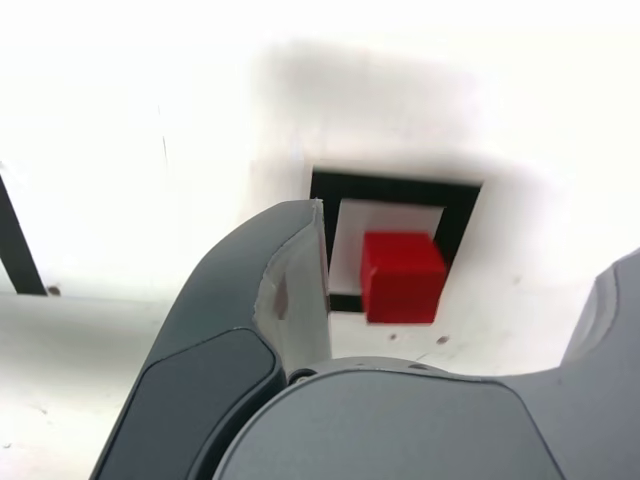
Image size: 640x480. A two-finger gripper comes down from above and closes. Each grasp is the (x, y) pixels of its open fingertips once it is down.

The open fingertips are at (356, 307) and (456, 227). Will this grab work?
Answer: Yes

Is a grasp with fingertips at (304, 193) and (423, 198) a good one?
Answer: No

